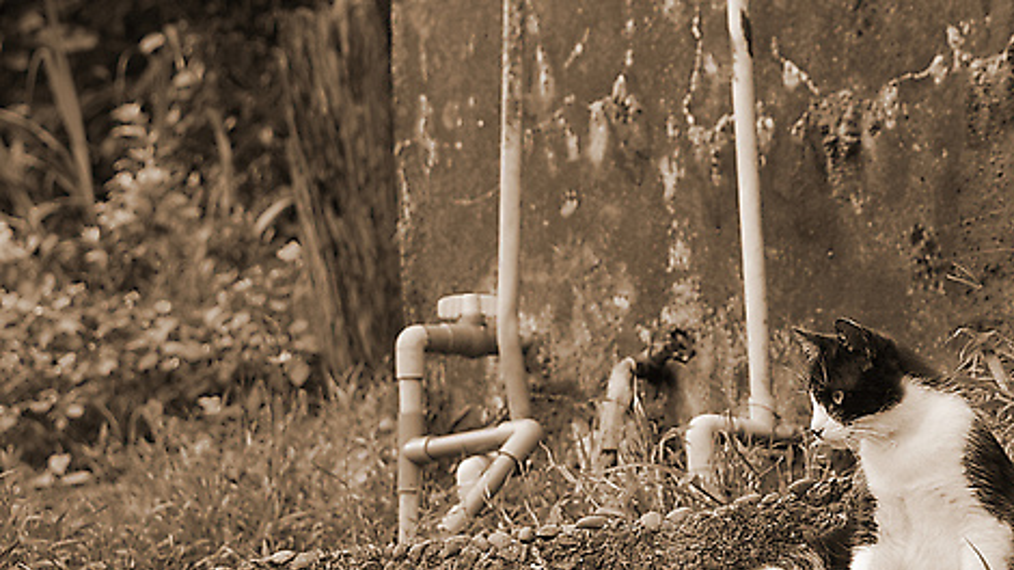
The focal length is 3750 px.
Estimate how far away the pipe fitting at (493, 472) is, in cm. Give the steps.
Edges: (534, 419), (440, 528)
Real size ≈ 16.9 cm
Apparent size = √((534 - 440)² + (528 - 419)²) = 144 px
Distance from the camera = focal length × real size / apparent size = 3750 × 16.9 / 144 = 440.1 cm
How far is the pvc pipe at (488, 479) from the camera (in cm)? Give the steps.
Edges: (534, 419), (440, 528)
Real size ≈ 16.9 cm
Apparent size = √((534 - 440)² + (528 - 419)²) = 144 px
Distance from the camera = focal length × real size / apparent size = 3750 × 16.9 / 144 = 440.1 cm
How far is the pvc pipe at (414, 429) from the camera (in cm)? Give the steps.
Edges: (492, 325), (399, 541)
Real size ≈ 28.0 cm
Apparent size = √((492 - 399)² + (541 - 325)²) = 235 px
Distance from the camera = focal length × real size / apparent size = 3750 × 28.0 / 235 = 446.8 cm
